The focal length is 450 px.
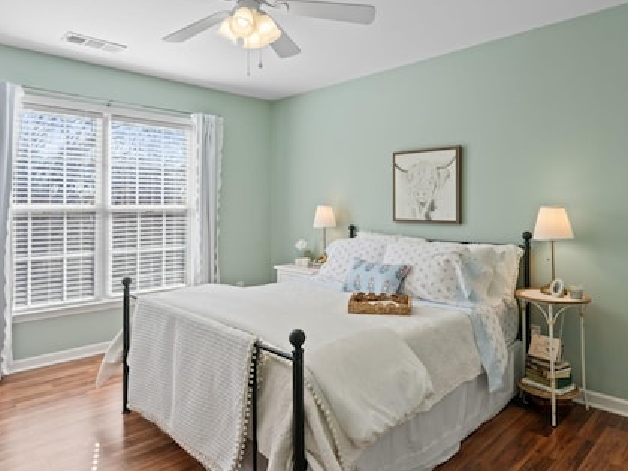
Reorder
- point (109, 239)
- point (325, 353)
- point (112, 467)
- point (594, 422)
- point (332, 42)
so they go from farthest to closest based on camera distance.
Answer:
point (109, 239)
point (332, 42)
point (594, 422)
point (112, 467)
point (325, 353)

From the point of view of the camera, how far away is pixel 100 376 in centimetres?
295

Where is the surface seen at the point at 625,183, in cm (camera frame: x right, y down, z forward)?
(201, -34, 288)

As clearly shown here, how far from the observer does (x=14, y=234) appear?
11.9ft

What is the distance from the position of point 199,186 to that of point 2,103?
5.92ft

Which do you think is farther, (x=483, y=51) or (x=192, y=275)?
(x=192, y=275)

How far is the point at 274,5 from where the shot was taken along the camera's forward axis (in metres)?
2.43

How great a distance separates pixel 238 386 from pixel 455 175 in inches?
99.0

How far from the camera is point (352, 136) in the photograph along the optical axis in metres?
4.48

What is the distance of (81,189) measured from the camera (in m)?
3.97

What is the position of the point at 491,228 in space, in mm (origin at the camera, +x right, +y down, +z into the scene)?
(1388, -64, 3515)

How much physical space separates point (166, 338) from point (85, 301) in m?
1.90

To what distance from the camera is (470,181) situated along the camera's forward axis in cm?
363

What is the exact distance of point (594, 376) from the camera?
121 inches

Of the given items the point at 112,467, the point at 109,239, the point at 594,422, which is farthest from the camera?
the point at 109,239

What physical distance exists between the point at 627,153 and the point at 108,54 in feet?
13.0

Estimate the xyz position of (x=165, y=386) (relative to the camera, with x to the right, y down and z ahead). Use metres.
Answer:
(-0.84, 0.85, 2.56)

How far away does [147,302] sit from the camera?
110 inches

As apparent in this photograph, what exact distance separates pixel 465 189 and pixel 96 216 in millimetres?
3266

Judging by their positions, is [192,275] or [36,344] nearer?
[36,344]

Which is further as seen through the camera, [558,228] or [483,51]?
[483,51]

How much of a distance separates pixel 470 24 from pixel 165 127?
2.96 m

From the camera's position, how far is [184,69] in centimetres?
412
